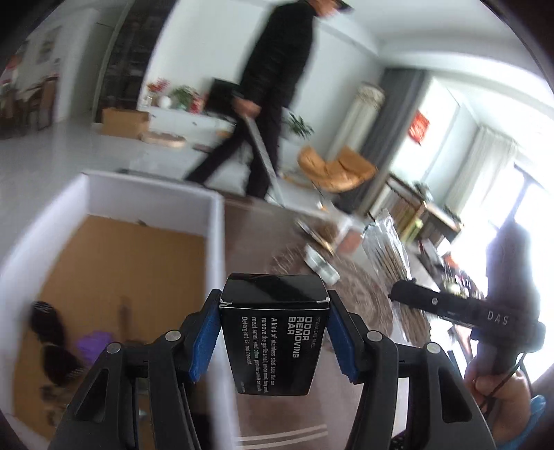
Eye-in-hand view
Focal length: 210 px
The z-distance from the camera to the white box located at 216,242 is 302 mm.
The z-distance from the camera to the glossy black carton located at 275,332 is 96 mm.
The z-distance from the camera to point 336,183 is 1998 mm.
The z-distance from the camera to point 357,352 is 67 mm.
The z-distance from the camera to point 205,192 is 393 mm.
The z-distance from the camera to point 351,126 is 2516 mm.
